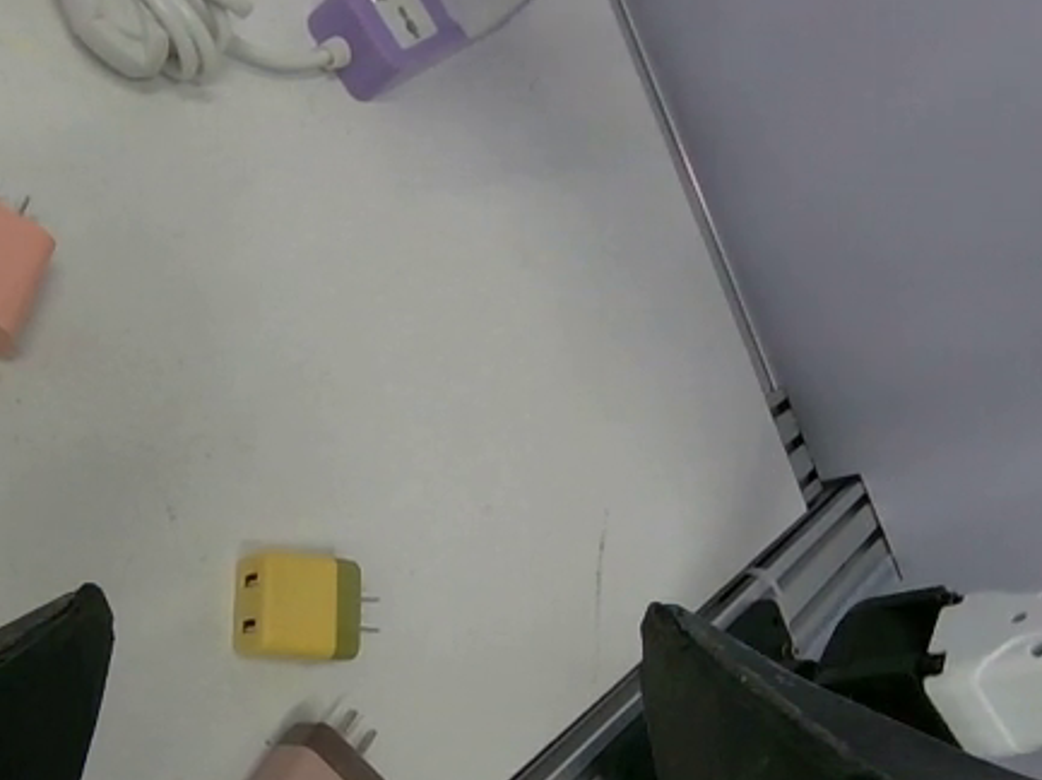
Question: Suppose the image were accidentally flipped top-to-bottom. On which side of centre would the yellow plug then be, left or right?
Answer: left

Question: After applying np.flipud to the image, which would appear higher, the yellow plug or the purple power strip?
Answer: the yellow plug

